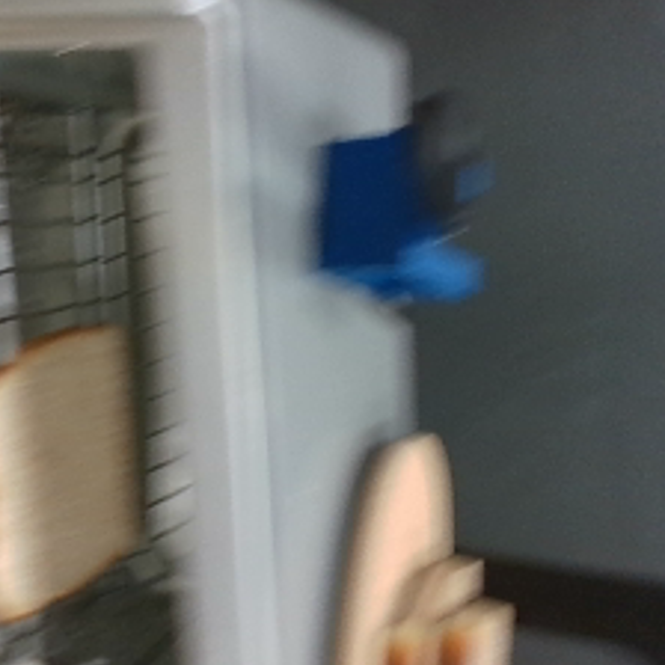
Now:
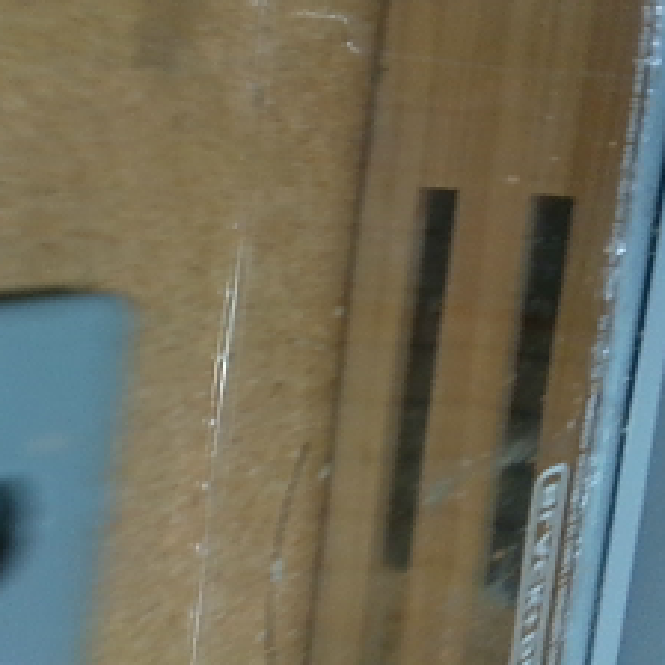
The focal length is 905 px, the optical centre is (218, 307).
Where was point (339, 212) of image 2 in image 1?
out of view
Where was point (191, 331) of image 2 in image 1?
out of view
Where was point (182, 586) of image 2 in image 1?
out of view
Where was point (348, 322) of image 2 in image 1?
out of view
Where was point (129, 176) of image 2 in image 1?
out of view
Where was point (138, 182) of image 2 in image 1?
out of view
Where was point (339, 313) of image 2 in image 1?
out of view
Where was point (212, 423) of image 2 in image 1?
out of view
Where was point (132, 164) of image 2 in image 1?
out of view
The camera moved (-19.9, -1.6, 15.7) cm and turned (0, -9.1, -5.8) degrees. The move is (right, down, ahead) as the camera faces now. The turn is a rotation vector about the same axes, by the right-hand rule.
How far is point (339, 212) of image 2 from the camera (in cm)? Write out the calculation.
In image 1: out of view, so can't triangulate
Depth by eye ≈ 21.0 cm
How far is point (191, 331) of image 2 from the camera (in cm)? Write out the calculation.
In image 1: out of view, so can't triangulate
Depth by eye ≈ 17.2 cm
